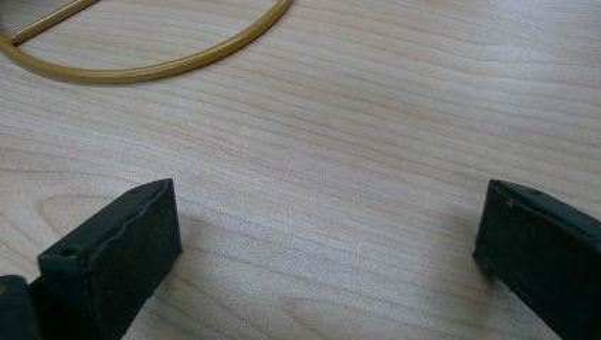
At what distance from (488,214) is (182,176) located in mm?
104

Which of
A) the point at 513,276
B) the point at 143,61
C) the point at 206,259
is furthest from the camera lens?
the point at 143,61

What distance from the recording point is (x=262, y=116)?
13.2 cm

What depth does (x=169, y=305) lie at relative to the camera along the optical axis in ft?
0.307

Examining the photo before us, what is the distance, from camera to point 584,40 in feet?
0.495

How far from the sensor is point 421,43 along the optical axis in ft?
0.484

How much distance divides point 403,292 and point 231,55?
126mm

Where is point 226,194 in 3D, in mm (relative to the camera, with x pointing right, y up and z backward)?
(-28, -10, -117)

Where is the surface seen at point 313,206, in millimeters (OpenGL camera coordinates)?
(5, -13, -113)

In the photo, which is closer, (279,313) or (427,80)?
(279,313)

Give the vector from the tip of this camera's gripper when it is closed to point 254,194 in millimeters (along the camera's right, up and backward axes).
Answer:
(-26, -3, -4)

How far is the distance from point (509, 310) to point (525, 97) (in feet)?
0.302

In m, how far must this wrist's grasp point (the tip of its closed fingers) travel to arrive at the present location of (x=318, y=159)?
0.014

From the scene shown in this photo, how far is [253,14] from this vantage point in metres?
0.161

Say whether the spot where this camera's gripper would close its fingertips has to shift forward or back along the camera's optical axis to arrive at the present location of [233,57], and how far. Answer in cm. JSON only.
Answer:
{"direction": "forward", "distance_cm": 3.6}

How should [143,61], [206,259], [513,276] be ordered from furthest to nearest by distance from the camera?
[143,61] > [206,259] > [513,276]

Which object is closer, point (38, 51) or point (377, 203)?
point (377, 203)

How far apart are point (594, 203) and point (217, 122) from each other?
150mm

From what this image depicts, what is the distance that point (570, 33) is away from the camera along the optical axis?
0.502ft

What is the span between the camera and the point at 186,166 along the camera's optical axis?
0.403ft

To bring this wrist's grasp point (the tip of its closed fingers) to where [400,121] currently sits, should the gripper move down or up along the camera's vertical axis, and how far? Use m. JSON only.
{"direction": "up", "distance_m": 0.027}

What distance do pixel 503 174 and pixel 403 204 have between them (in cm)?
4.3

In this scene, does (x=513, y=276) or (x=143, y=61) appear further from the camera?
(x=143, y=61)

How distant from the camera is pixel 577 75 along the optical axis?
0.141 meters

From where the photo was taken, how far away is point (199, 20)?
161 millimetres

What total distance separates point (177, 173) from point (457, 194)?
108 millimetres

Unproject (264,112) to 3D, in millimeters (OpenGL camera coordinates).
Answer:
(-15, 25, -132)
